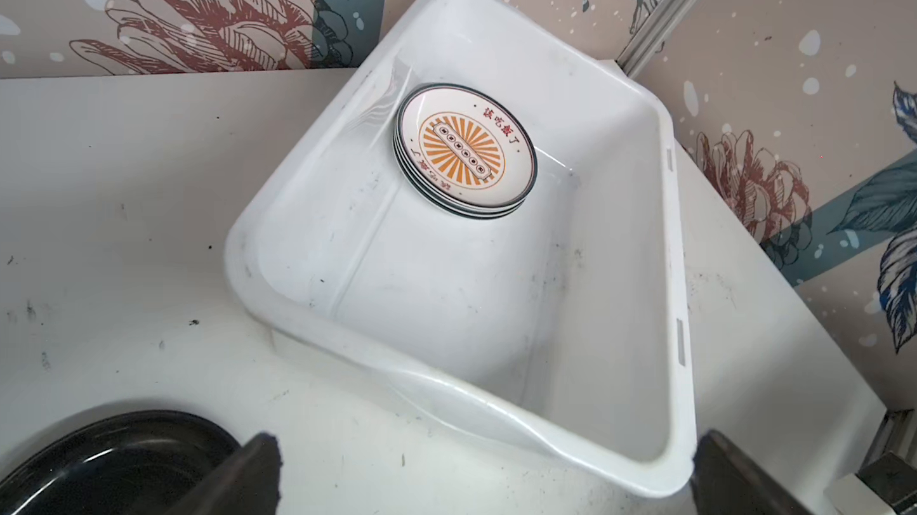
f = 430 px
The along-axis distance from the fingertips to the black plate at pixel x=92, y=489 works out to 10.2 centimeters.
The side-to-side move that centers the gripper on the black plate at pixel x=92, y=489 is 23.5 centimeters to the left.
